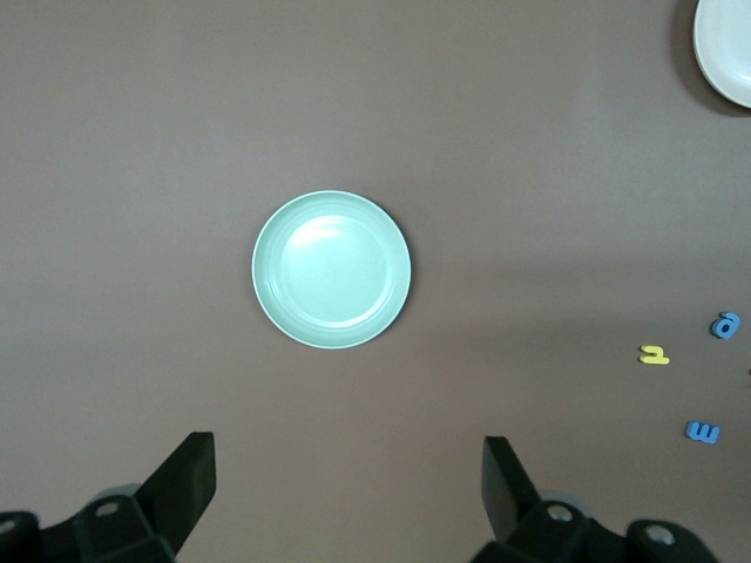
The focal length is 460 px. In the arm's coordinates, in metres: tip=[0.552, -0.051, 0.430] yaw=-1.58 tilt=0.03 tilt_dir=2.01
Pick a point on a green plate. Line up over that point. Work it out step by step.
Green plate: at (332, 270)
Spot straight below the gripper: (381, 300)
Error right in the picture ≈ -0.062 m
Error up in the picture ≈ 0.040 m
Picture right, in the arm's axes = (cos(yaw), sin(yaw)) = (cos(-1.58), sin(-1.58)) = (-0.009, -1.000)
Picture up, in the arm's axes = (-sin(yaw), cos(yaw)) = (1.000, -0.009)
Move = error right × picture right + error up × picture up = -0.062 × (-0.009, -1.000) + 0.040 × (1.000, -0.009) = (0.041, 0.062) m
Target = tip + move = (0.552, -0.051) + (0.041, 0.062) = (0.593, 0.011) m
Distance to move = √(0.041² + 0.062²) = 0.074 m
Lined up before the move (within 0.02 m)? 0.074 ≥ 0.02, so no
